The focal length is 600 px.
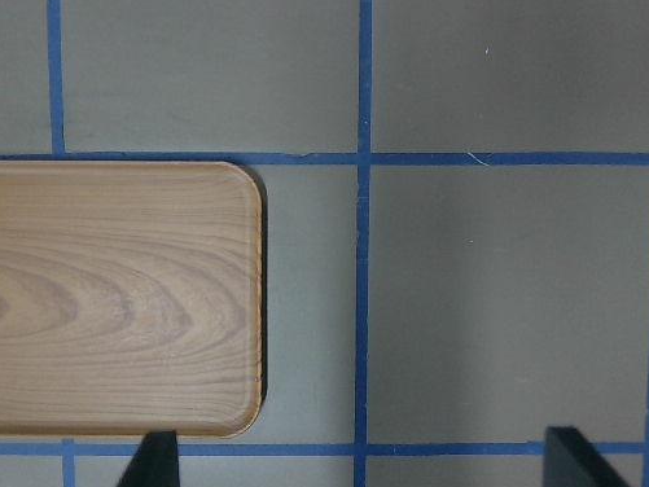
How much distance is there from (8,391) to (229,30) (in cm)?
34.6

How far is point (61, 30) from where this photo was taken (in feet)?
1.515

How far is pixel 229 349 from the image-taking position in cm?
49.3

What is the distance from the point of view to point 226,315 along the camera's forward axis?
1.605 feet

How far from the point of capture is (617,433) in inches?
20.08

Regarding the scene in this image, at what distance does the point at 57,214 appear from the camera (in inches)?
18.79

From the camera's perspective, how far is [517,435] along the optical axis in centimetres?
50.9

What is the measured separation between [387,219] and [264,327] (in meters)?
0.133

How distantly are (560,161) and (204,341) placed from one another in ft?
1.059

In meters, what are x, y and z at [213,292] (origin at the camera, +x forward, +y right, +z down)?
(0.487, -0.091, 0.039)

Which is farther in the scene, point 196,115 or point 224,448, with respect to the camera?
point 224,448

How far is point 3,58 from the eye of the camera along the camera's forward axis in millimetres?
463

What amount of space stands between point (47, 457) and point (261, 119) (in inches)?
13.10

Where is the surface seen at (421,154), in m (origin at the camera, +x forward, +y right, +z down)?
(0.480, 0.078, -0.071)

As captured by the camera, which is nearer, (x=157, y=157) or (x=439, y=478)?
(x=157, y=157)

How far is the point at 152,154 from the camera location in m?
0.475

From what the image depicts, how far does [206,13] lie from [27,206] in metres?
0.210

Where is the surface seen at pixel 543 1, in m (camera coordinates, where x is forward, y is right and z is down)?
(0.468, 0.172, -0.190)

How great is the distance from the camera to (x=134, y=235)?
481 mm

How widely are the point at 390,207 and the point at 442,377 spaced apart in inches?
5.81
